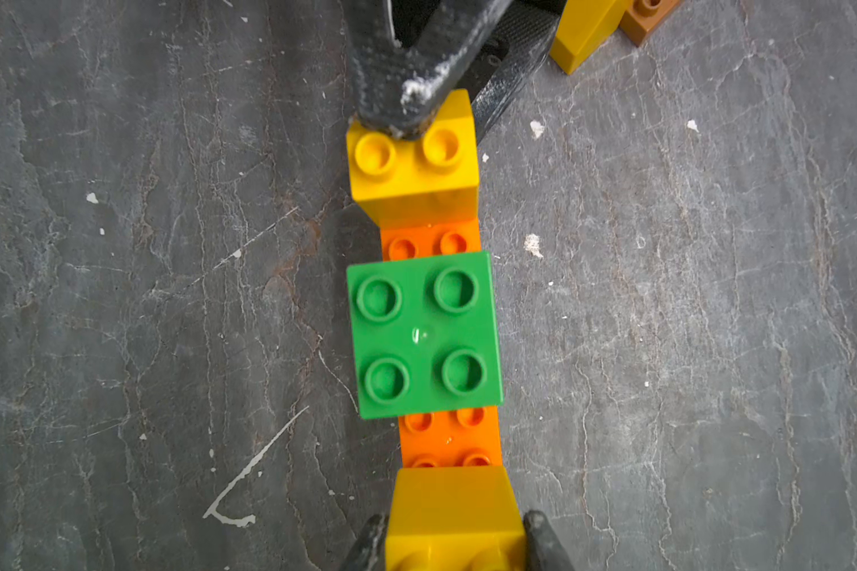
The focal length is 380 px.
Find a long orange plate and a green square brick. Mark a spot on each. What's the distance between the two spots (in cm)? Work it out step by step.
Long orange plate: pixel (451, 440), depth ≈ 11.0 cm
Green square brick: pixel (424, 335), depth ≈ 9.4 cm
Gap across the image ≈ 3.0 cm
Depth gap = 11.0 - 9.4 = 1.6 cm
Distance = √(gap across the image² + depth gap²) = √(3.0² + 1.6²) = 3.4 cm
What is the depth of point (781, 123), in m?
0.17
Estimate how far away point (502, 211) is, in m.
0.18
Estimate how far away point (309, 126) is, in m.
0.18
